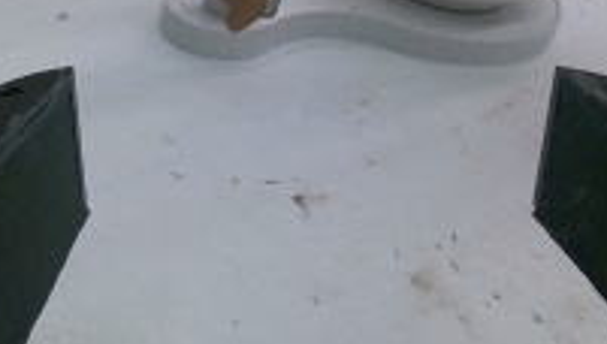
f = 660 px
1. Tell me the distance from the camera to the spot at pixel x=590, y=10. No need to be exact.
435 mm
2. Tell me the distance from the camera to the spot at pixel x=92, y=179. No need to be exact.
232 mm
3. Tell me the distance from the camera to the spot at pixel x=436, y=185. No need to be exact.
269 mm
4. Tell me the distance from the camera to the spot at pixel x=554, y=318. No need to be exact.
230 mm
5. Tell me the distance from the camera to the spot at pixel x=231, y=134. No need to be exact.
267 mm
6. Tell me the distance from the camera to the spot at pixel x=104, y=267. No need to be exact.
206 mm
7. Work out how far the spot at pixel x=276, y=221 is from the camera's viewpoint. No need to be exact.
236 mm
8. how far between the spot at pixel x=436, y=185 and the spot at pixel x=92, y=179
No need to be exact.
134 mm
